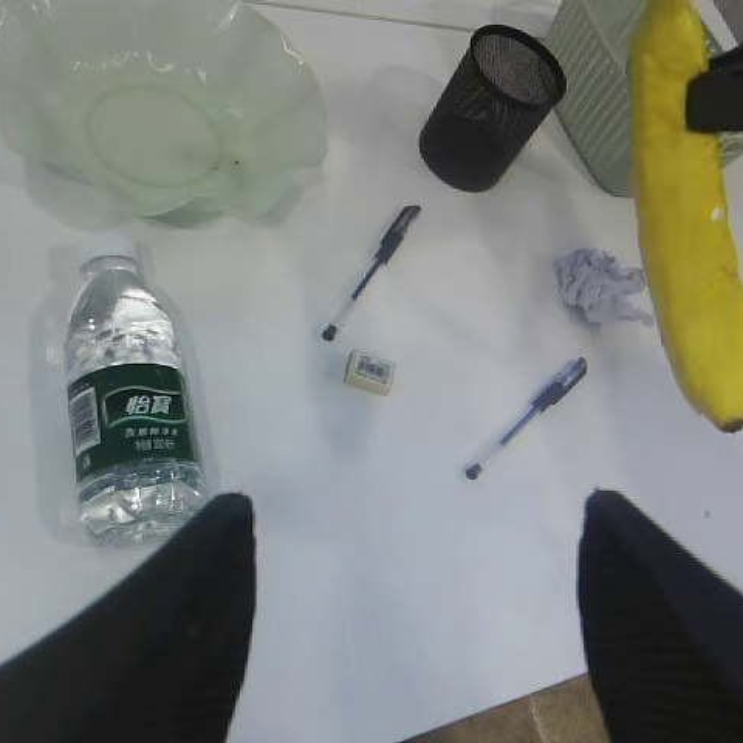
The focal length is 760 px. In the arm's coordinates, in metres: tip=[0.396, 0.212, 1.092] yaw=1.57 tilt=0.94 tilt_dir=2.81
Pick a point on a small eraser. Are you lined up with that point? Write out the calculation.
Small eraser: pixel (370, 372)
Where the gripper would land if it went straight down: (143, 695)
Error right in the image ≈ 0.111 m
Error up in the image ≈ 0.199 m
Image right, in the arm's axes = (cos(yaw), sin(yaw)) = (cos(1.57), sin(1.57)) = (0.001, 1.000)
Image up, in the arm's axes = (-sin(yaw), cos(yaw)) = (-1.000, 0.001)
Move = error right × image right + error up × image up = 0.111 × (0.001, 1.000) + 0.199 × (-1.000, 0.001) = (-0.199, 0.111) m
New position = tip + move = (0.396, 0.212) + (-0.199, 0.111) = (0.197, 0.323) m
Length of the move = √((-0.199)² + 0.111²) = 0.228 m
Lined up (within 0.02 m)? 0.228 ≥ 0.02, so no
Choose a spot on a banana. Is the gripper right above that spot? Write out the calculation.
Banana: pixel (688, 240)
Where the gripper would land if it went straight down: (143, 695)
Error right in the image ≈ 0.158 m
Error up in the image ≈ 0.161 m
Image right, in the arm's axes = (cos(yaw), sin(yaw)) = (cos(1.57), sin(1.57)) = (0.001, 1.000)
Image up, in the arm's axes = (-sin(yaw), cos(yaw)) = (-1.000, 0.001)
Move = error right × image right + error up × image up = 0.158 × (0.001, 1.000) + 0.161 × (-1.000, 0.001) = (-0.161, 0.158) m
New position = tip + move = (0.396, 0.212) + (-0.161, 0.158) = (0.235, 0.370) m
Length of the move = √((-0.161)² + 0.158²) = 0.226 m
Lined up (within 0.02 m)? 0.226 ≥ 0.02, so no
